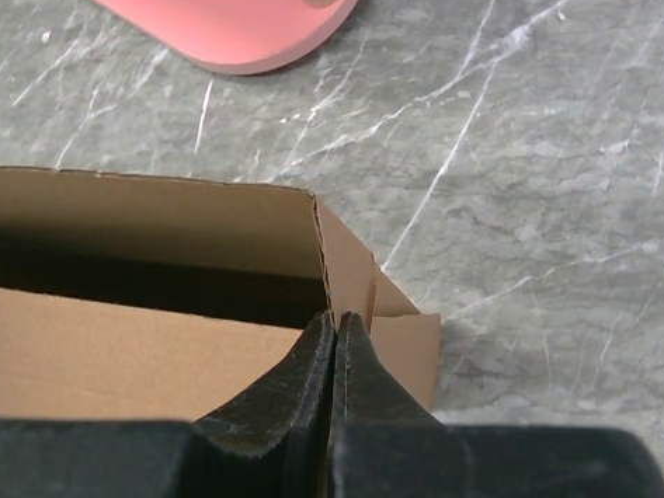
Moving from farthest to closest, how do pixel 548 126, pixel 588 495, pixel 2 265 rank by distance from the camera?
pixel 548 126, pixel 2 265, pixel 588 495

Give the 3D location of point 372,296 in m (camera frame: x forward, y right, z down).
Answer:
(0.177, 0.013, 0.015)

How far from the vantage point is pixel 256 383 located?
0.10 m

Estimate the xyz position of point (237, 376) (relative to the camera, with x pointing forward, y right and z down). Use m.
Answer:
(0.179, -0.030, 0.041)

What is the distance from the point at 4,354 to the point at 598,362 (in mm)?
300

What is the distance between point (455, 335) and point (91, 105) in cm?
35.5

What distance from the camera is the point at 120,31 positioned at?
484 millimetres

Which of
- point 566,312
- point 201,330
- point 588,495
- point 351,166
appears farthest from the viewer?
point 351,166

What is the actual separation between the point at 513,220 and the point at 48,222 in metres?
0.26

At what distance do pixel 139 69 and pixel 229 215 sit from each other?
0.35m

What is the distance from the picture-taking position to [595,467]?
3.1 cm

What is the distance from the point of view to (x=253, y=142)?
1.375ft

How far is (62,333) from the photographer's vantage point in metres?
0.20

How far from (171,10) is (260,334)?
1.147 feet

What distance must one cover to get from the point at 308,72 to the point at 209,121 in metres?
0.09

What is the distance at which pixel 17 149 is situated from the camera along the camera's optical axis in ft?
1.60

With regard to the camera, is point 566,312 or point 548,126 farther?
point 548,126

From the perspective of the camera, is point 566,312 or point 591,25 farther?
point 591,25

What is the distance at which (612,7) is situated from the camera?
0.36 metres

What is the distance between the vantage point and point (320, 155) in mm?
400

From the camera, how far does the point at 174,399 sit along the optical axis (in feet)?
0.61

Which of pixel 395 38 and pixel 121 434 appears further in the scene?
pixel 395 38

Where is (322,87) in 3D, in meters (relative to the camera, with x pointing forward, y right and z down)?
(0.413, -0.007, -0.120)
